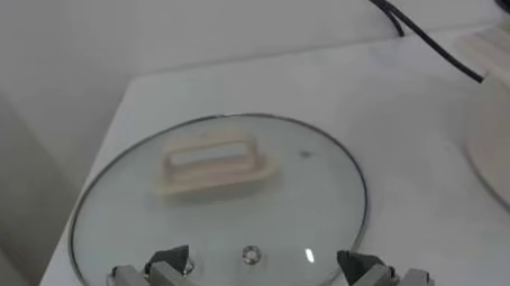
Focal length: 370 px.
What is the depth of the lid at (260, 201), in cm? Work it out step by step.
Actual size ≈ 28.0 cm
Edge pixels: (73, 216), (367, 194)
Apparent size = √((367 - 73)² + (216 - 194)²) = 295 px
Distance = focal length · actual size / apparent size = 370 · 28.0 / 295 = 35.1 cm
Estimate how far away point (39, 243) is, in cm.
83.1
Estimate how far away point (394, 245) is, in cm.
29.6
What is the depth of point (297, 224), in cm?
31.8
